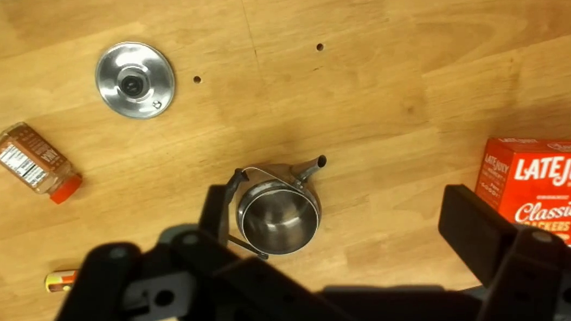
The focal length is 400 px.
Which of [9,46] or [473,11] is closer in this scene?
[9,46]

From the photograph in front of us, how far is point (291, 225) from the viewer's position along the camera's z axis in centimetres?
54.0

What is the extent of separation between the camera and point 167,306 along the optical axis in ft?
0.37

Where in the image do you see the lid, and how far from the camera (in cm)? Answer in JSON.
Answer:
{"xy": [135, 80], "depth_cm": 46.2}

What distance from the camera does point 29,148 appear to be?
471 mm

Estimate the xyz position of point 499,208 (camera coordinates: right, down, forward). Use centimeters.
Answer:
(28.6, 6.4, 55.0)

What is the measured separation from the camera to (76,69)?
0.48 meters

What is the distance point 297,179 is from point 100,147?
0.869 ft

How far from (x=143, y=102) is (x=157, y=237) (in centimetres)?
20.9

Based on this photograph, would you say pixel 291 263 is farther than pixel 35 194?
Yes

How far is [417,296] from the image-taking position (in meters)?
0.10

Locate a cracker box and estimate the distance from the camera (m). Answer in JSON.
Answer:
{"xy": [541, 191], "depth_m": 0.543}

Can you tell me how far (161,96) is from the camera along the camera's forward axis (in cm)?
48.8

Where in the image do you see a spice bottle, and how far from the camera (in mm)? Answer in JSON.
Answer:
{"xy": [32, 162], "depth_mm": 473}

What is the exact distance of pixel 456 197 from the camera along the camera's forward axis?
6.05 inches

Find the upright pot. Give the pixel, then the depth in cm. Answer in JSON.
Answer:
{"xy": [279, 220], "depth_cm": 54.6}

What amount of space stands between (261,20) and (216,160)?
19.2 cm

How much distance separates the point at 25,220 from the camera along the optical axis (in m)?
0.55

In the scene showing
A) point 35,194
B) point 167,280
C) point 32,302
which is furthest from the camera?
point 32,302

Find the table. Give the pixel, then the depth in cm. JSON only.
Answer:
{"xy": [379, 99], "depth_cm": 53.3}

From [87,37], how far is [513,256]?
49.4cm

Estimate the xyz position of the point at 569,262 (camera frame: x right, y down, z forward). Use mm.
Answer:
(79, 28, 115)
